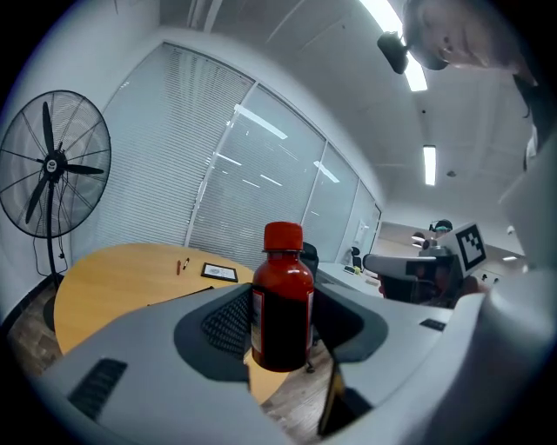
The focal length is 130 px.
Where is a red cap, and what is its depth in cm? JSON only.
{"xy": [283, 235], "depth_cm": 8.2}
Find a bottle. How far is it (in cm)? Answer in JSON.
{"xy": [283, 282], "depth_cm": 7.4}
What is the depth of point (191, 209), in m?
0.875
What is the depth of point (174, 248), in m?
0.740
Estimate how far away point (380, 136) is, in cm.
202.0
